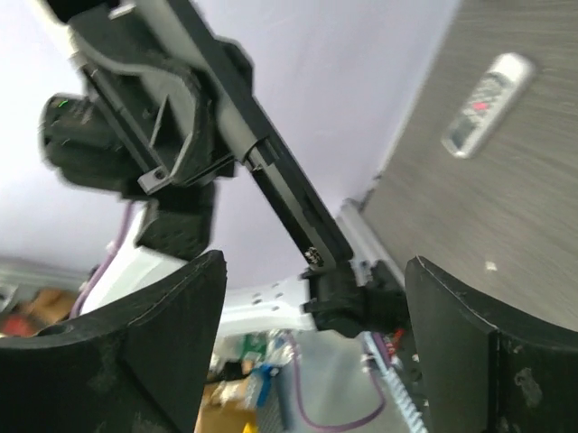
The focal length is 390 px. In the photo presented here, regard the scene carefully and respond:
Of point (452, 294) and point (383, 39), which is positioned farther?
point (383, 39)

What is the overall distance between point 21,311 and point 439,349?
850 mm

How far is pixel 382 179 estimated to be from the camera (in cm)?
69.8

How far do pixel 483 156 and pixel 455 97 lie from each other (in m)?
0.124

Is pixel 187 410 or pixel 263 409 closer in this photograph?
pixel 187 410

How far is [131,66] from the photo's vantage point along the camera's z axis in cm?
18.3

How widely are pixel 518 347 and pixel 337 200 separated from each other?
2.500ft

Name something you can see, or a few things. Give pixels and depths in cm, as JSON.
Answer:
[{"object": "grey remote", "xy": [487, 104], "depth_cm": 46.0}]

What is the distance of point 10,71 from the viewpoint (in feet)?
2.000

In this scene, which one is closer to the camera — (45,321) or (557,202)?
(557,202)

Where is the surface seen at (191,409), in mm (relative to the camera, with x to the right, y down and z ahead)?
(-27, 54, 111)

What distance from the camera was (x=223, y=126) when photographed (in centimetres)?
18.7

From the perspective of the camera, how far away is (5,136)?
2.135 ft

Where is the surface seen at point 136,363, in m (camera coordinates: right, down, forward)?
(-0.029, 0.029, 0.078)

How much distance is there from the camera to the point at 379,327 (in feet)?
1.714

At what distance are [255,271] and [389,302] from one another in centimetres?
39.1

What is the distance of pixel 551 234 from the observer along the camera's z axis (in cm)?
36.1

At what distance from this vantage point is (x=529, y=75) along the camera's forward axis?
423mm
